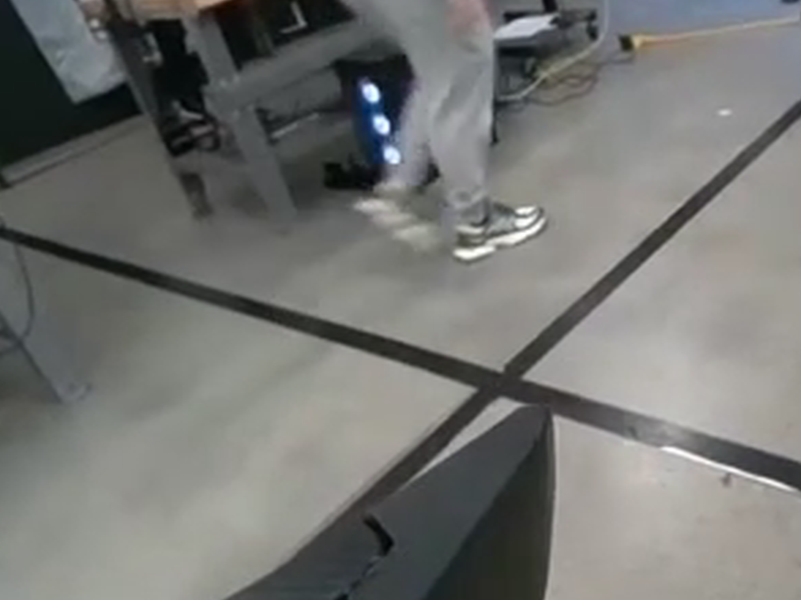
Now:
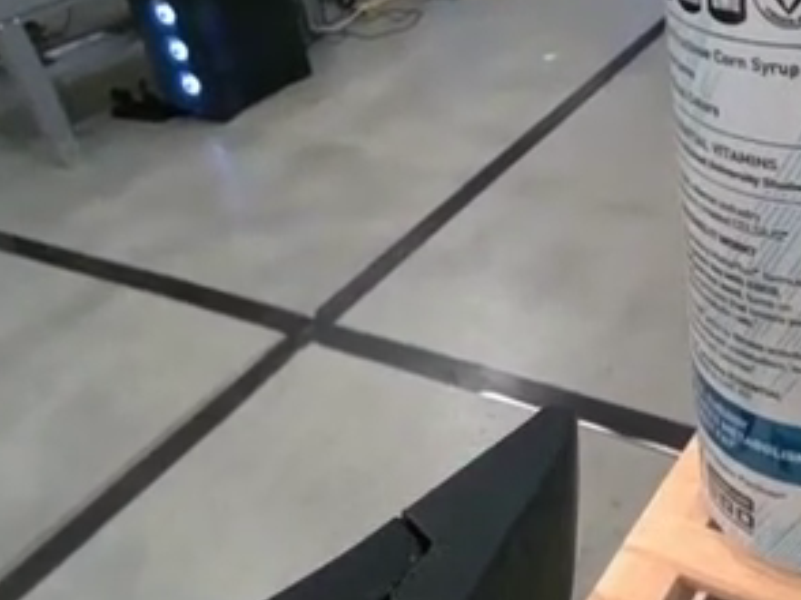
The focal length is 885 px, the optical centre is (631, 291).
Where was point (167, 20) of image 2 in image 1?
[373, 99]
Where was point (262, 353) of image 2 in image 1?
[457, 406]
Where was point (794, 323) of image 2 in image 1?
out of view
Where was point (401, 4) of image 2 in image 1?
[579, 70]
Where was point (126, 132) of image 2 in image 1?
[337, 201]
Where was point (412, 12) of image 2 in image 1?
[589, 77]
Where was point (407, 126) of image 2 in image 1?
[587, 187]
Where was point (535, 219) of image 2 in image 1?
[713, 274]
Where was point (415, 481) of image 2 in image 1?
[600, 534]
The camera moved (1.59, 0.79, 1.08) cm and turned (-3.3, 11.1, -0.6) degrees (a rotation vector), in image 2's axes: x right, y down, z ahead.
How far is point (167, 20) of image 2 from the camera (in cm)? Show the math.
Same point in image 1: (373, 99)
Lens distortion: small
With the camera's turn undone = (373, 99) rotated by (3.3, -11.1, 0.6) degrees = (170, 23)
Shift in x = 170 - 167 = 3 px, too small to triangulate
Depth by eye ≈ 261.7 cm
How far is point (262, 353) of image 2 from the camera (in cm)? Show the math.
Same point in image 1: (457, 406)
Lens distortion: small
With the camera's turn undone = (457, 406) rotated by (3.3, -11.1, 0.6) degrees = (270, 357)
Shift in x = 270 - 262 = 8 px, too small to triangulate
Depth by eye ≈ 183.1 cm
